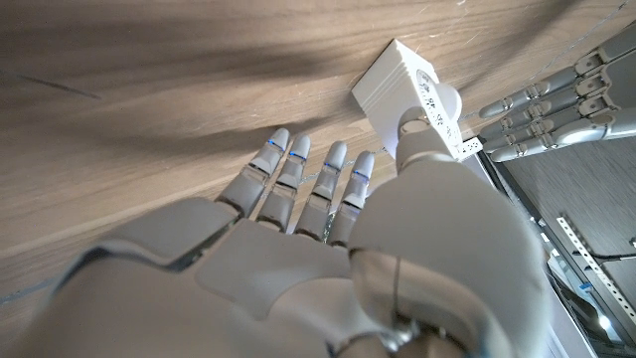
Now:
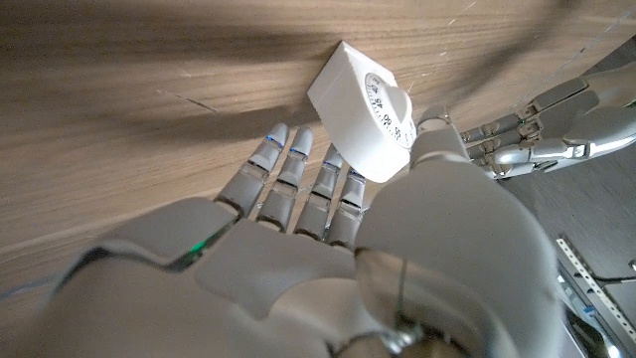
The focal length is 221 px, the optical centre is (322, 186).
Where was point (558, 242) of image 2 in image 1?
[559, 220]
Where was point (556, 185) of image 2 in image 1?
[559, 163]
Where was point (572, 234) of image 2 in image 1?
[573, 212]
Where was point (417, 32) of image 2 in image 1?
out of view
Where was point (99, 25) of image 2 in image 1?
out of view
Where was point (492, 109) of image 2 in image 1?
[507, 83]
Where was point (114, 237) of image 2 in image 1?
on the gripper
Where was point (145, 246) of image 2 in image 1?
on the gripper
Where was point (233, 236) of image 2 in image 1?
on the gripper
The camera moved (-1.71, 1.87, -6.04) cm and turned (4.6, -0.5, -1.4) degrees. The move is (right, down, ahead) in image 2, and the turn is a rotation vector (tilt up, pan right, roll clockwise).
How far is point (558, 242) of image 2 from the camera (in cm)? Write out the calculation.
Same point in image 1: (559, 220)
Lens distortion: small
Corrected for the turn = (559, 220) rotated by (-4.6, 0.5, 1.4) degrees = (566, 245)
Disparity in x = 566 − 558 = 8 px, too small to triangulate
Depth ≈ 163.0 cm
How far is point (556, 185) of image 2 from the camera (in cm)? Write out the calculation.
Same point in image 1: (559, 163)
Lens distortion: small
Corrected for the turn = (559, 163) rotated by (-4.6, 0.5, 1.4) degrees = (562, 187)
Disparity in x = 562 − 556 = 6 px, too small to triangulate
Depth ≈ 159.0 cm
